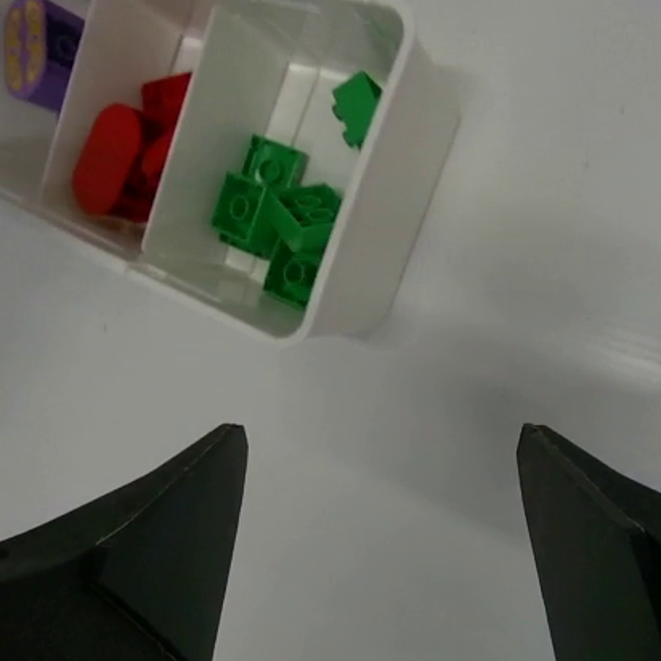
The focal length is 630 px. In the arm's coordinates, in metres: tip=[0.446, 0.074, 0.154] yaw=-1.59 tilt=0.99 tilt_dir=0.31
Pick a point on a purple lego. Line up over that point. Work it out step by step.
Purple lego: at (44, 29)
Going straight down, the gripper lands at: (540, 413)
Error right in the image ≈ -0.260 m
Error up in the image ≈ 0.217 m
Image right, in the arm's axes = (cos(yaw), sin(yaw)) = (cos(-1.59), sin(-1.59)) = (-0.019, -1.000)
Image up, in the arm's axes = (-sin(yaw), cos(yaw)) = (1.000, -0.019)
Move = error right × image right + error up × image up = -0.260 × (-0.019, -1.000) + 0.217 × (1.000, -0.019) = (0.222, 0.256) m
Goal = tip + move = (0.446, 0.074) + (0.222, 0.256) = (0.668, 0.330) m
Distance to move = √(0.222² + 0.256²) = 0.339 m
Lined up to begin with (within 0.02 m)? 0.339 ≥ 0.02, so no
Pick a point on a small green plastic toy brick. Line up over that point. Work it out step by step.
Small green plastic toy brick: at (275, 164)
Going straight down, the gripper lands at: (540, 413)
Error right in the image ≈ -0.140 m
Error up in the image ≈ 0.136 m
Image right, in the arm's axes = (cos(yaw), sin(yaw)) = (cos(-1.59), sin(-1.59)) = (-0.019, -1.000)
Image up, in the arm's axes = (-sin(yaw), cos(yaw)) = (1.000, -0.019)
Move = error right × image right + error up × image up = -0.140 × (-0.019, -1.000) + 0.136 × (1.000, -0.019) = (0.139, 0.137) m
Goal = tip + move = (0.446, 0.074) + (0.139, 0.137) = (0.585, 0.211) m
Distance to move = √(0.139² + 0.137²) = 0.195 m
Lined up to begin with (within 0.02 m)? 0.195 ≥ 0.02, so no
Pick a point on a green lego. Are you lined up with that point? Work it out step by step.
Green lego: at (246, 206)
Going straight down, the gripper lands at: (540, 413)
Error right in the image ≈ -0.141 m
Error up in the image ≈ 0.107 m
Image right, in the arm's axes = (cos(yaw), sin(yaw)) = (cos(-1.59), sin(-1.59)) = (-0.019, -1.000)
Image up, in the arm's axes = (-sin(yaw), cos(yaw)) = (1.000, -0.019)
Move = error right × image right + error up × image up = -0.141 × (-0.019, -1.000) + 0.107 × (1.000, -0.019) = (0.110, 0.139) m
Goal = tip + move = (0.446, 0.074) + (0.110, 0.139) = (0.556, 0.213) m
Distance to move = √(0.110² + 0.139²) = 0.177 m
Lined up (within 0.02 m)? 0.177 ≥ 0.02, so no
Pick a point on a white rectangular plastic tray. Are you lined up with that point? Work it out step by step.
White rectangular plastic tray: at (268, 45)
Going straight down, the gripper lands at: (540, 413)
Error right in the image ≈ -0.133 m
Error up in the image ≈ 0.195 m
Image right, in the arm's axes = (cos(yaw), sin(yaw)) = (cos(-1.59), sin(-1.59)) = (-0.019, -1.000)
Image up, in the arm's axes = (-sin(yaw), cos(yaw)) = (1.000, -0.019)
Move = error right × image right + error up × image up = -0.133 × (-0.019, -1.000) + 0.195 × (1.000, -0.019) = (0.198, 0.129) m
Goal = tip + move = (0.446, 0.074) + (0.198, 0.129) = (0.644, 0.203) m
Distance to move = √(0.198² + 0.129²) = 0.236 m
Lined up (within 0.02 m)? 0.236 ≥ 0.02, so no
